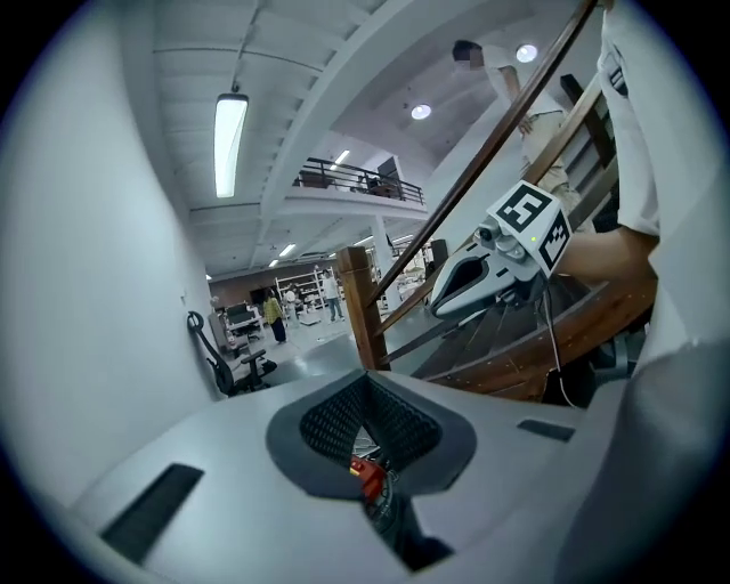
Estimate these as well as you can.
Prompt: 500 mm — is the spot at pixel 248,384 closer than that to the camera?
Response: no

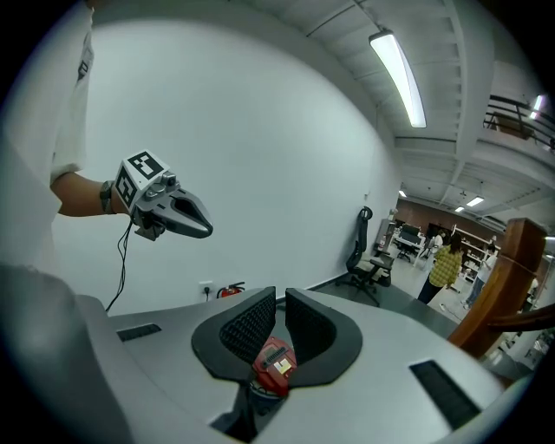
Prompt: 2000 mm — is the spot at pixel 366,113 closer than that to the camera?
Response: yes

